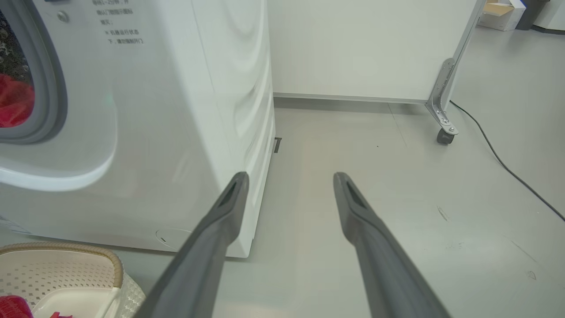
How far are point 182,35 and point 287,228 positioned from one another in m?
0.435

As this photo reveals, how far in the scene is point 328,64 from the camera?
0.751 meters

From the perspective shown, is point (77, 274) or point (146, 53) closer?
point (146, 53)

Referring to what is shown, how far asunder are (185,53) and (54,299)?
0.548 meters

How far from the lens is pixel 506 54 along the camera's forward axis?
54.48 inches

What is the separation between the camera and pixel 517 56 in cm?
136.3

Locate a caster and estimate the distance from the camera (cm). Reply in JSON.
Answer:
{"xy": [443, 132], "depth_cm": 70.3}

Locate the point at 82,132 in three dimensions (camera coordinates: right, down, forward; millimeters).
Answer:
(-240, -31, 252)

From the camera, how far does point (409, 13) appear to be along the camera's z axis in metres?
0.617

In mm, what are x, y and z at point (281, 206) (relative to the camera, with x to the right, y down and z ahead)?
(0, 123, 551)

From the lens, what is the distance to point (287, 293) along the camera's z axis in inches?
15.94

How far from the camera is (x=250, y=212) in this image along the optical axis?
16.79 inches

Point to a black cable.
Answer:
(495, 153)

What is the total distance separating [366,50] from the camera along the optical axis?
70.4cm

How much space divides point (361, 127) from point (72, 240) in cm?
89.1

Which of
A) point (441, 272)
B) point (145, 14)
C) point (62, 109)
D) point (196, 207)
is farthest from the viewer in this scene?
point (441, 272)

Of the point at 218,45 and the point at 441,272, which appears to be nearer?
the point at 218,45

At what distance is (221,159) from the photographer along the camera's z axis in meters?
0.266

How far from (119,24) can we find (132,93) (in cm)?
5.7
